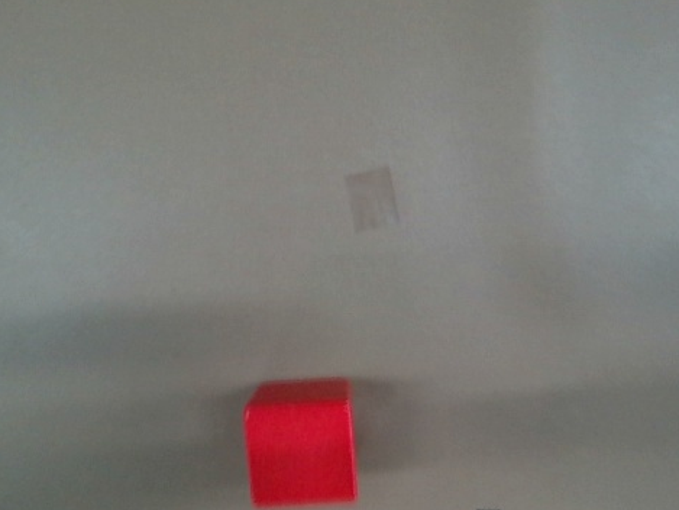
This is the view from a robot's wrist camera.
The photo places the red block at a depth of twenty-six centimetres.
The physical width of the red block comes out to five centimetres.
